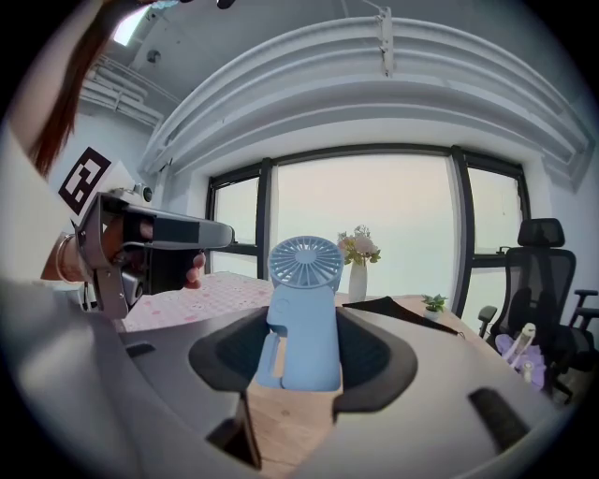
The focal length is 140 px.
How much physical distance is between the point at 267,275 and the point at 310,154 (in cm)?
119.7

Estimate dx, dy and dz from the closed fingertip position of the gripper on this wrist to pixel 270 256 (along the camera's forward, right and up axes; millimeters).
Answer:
(14, -21, 38)

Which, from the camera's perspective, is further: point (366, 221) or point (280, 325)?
point (366, 221)

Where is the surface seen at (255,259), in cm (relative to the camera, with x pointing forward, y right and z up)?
(139.3, -48.6, -20.5)

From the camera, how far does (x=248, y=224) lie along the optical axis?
144.7 centimetres

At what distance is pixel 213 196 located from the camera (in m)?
1.630

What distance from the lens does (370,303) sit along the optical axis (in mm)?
516

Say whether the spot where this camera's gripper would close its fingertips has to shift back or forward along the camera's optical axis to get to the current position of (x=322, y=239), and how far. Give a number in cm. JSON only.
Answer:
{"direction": "forward", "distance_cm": 2.4}

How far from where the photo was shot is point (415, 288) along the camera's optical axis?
89.2 centimetres

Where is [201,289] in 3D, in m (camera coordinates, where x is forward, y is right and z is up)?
(0.625, -0.528, -0.262)

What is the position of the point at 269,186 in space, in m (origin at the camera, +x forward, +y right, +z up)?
(1.297, -0.324, 0.512)

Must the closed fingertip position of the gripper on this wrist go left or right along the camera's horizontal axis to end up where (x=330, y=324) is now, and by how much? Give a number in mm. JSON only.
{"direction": "right", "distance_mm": 25}

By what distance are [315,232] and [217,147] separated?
1.378 m

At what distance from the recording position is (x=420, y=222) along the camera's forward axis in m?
0.885

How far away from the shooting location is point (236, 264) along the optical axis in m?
1.505

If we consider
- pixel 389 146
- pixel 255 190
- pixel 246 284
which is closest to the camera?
pixel 246 284

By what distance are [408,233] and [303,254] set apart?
3.716 ft

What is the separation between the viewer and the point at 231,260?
1532 millimetres

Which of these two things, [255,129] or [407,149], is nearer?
[407,149]

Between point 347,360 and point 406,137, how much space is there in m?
1.337

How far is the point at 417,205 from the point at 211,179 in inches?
91.10

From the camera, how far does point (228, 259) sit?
1.552 metres

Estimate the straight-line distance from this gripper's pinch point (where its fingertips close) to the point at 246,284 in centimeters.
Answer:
77.5

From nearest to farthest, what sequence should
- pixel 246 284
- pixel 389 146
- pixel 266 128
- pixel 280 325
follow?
pixel 280 325, pixel 246 284, pixel 389 146, pixel 266 128

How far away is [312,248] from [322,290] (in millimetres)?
40

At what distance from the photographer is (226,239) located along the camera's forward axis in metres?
0.135

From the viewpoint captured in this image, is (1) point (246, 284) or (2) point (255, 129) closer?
(1) point (246, 284)
